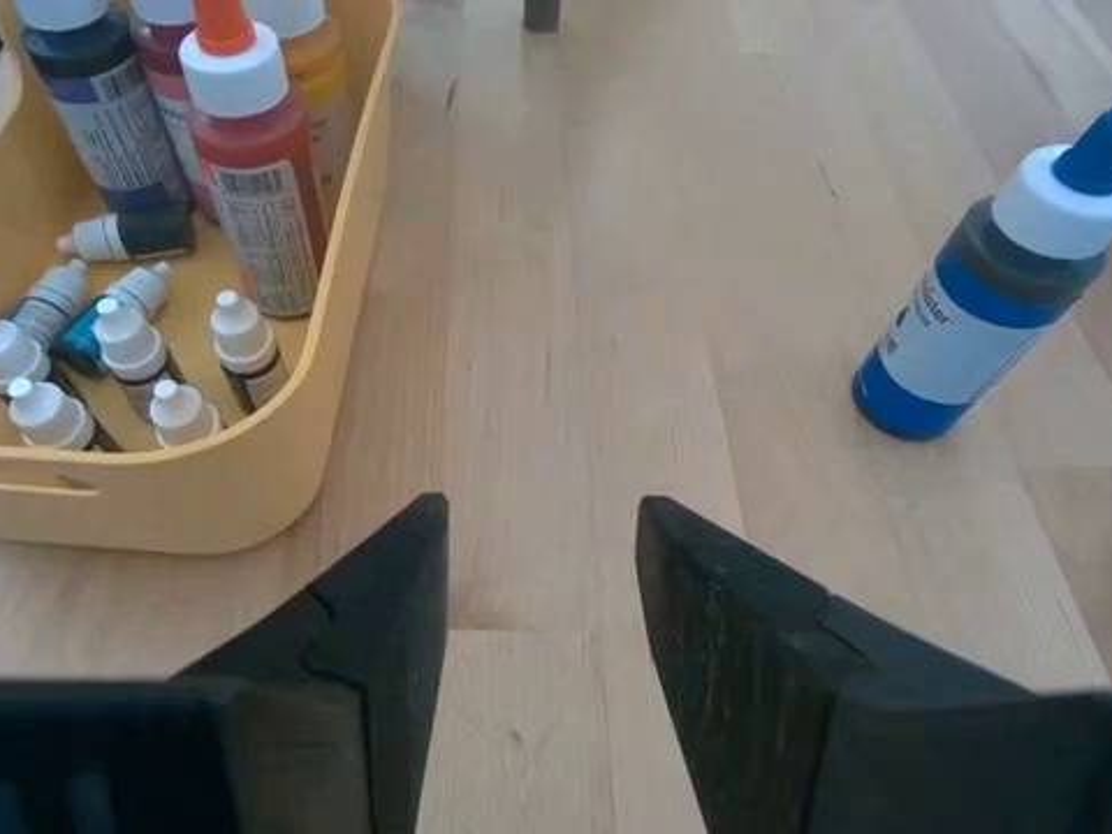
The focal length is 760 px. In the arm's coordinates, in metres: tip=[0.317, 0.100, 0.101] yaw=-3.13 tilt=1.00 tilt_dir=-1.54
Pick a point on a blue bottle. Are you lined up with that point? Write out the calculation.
Blue bottle: at (1001, 276)
Going straight down, the gripper lands at: (533, 733)
Error right in the image ≈ 0.120 m
Error up in the image ≈ 0.092 m
Image right, in the arm's axes = (cos(yaw), sin(yaw)) = (cos(-3.13), sin(-3.13)) = (-1.000, -0.012)
Image up, in the arm's axes = (-sin(yaw), cos(yaw)) = (0.012, -1.000)
Move = error right × image right + error up × image up = 0.120 × (-1.000, -0.012) + 0.092 × (0.012, -1.000) = (-0.119, -0.093) m
New position = tip + move = (0.317, 0.100) + (-0.119, -0.093) = (0.198, 0.007) m
Distance to move = √((-0.119)² + (-0.093)²) = 0.151 m
Lined up (within 0.02 m)? 0.151 ≥ 0.02, so no
